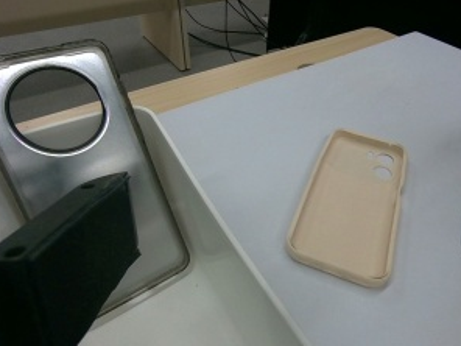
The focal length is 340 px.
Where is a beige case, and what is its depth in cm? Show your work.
Position in the image: (341, 233)
Edges: (306, 190), (396, 220)
Size in the image = sqrt((396 - 306)**2 + (220 - 190)**2) = 95 px
Actual size ~ 8.3 cm
Depth = focal length * actual size / size in the image = 340 * 8.3 / 95 = 29.7 cm
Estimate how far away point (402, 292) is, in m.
0.247
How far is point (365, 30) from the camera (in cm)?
68.1
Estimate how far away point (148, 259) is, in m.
0.233
